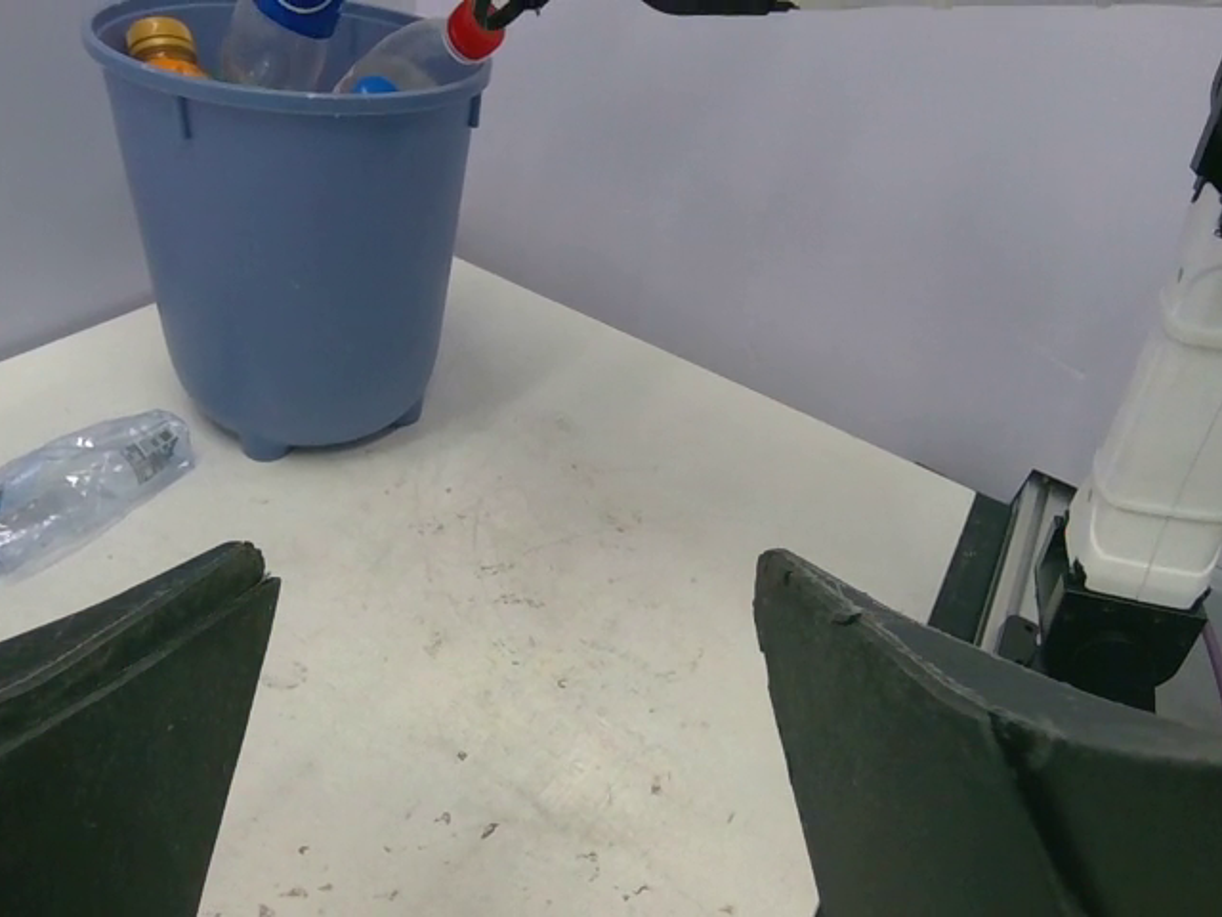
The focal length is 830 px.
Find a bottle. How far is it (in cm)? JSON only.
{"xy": [31, 511], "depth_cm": 51.9}
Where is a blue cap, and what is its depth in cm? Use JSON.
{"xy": [375, 85], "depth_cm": 46.1}
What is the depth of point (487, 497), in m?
0.622
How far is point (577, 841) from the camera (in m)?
0.427
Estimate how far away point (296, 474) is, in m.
0.612
